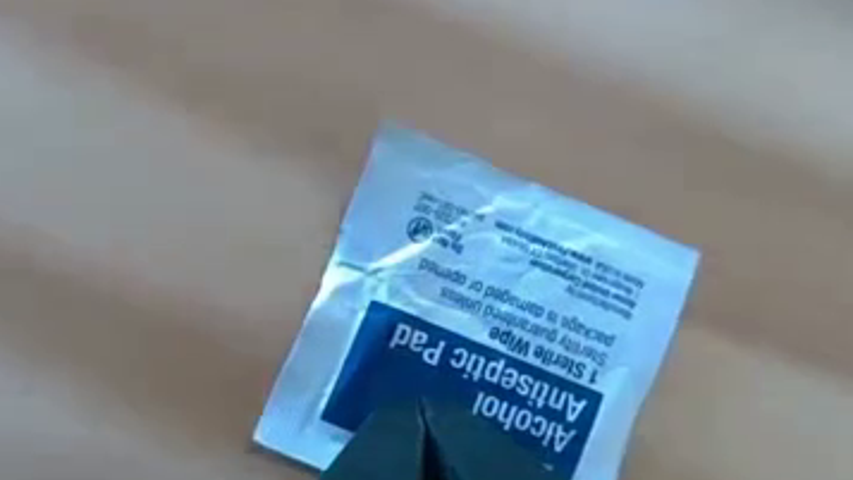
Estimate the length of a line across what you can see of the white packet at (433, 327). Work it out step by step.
Actual size ≈ 5.0 cm
Endpoints: (321, 282), (635, 409)
Apparent size = √((635 − 321)² + (409 − 282)²) = 339 px
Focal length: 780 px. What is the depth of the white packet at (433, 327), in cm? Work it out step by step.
Depth = focal length × actual size / apparent size = 780 × 5.0 / 339 = 11.5 cm
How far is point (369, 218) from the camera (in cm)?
11.5
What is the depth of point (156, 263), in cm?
11.2
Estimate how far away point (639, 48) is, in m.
0.124
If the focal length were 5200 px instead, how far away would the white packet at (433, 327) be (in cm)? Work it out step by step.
Depth = focal length × actual size / apparent size = 5200 × 5.0 / 339 = 76.7 cm
